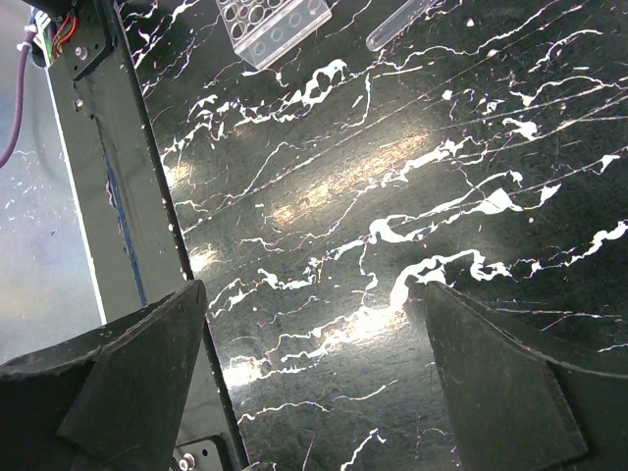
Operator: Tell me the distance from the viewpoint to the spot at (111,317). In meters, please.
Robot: About 0.396 meters
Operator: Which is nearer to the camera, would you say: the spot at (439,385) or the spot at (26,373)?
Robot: The spot at (26,373)
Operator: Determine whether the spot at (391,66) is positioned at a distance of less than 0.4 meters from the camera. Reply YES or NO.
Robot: YES
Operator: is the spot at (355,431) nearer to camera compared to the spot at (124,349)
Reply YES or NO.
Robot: NO
